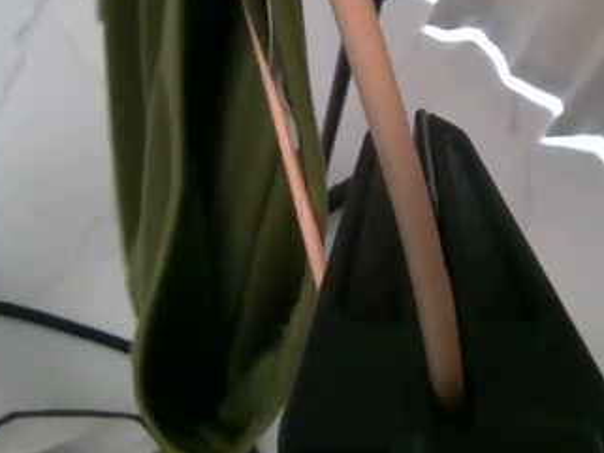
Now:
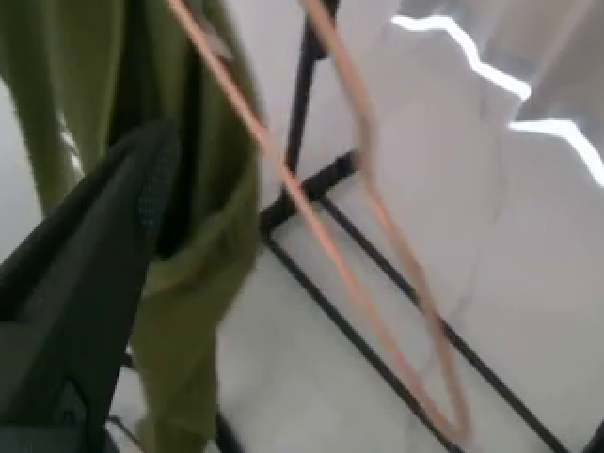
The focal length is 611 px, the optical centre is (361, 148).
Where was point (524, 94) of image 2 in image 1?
[556, 110]
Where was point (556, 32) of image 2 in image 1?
[590, 49]
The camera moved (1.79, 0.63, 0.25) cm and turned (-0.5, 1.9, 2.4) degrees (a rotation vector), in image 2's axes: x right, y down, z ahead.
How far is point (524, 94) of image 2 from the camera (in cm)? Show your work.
Match in image 1: (556, 110)
Lens distortion: small
With the camera's turn undone = (556, 110) rotated by (0.5, -1.9, -2.4) degrees = (532, 97)
Parallax in x = 532 - 524 = 8 px, too small to triangulate
Depth by eye ≈ 143.9 cm
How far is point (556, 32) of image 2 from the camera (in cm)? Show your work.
Match in image 1: (590, 49)
Lens distortion: small
With the camera's turn undone = (590, 49) rotated by (0.5, -1.9, -2.4) degrees = (563, 36)
Parallax in x = 563 - 556 = 7 px, too small to triangulate
Depth by eye ≈ 132.4 cm
